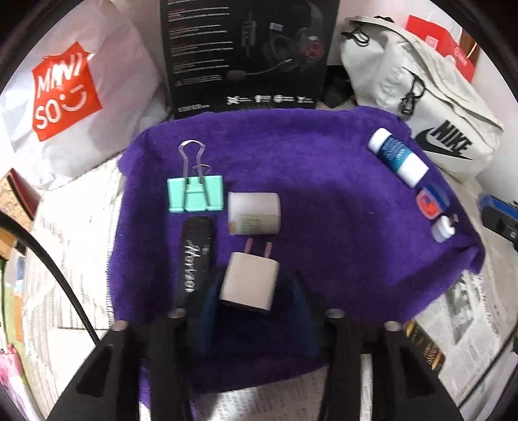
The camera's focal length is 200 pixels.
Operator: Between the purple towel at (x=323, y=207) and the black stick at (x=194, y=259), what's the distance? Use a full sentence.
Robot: Going straight from the purple towel to the black stick covers 0.109 meters.
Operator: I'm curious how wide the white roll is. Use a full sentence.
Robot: A gripper closing on the white roll needs an opening of about 0.033 meters.
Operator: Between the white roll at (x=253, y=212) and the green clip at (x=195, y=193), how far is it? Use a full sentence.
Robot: Between the green clip and the white roll, the distance is 0.051 meters.
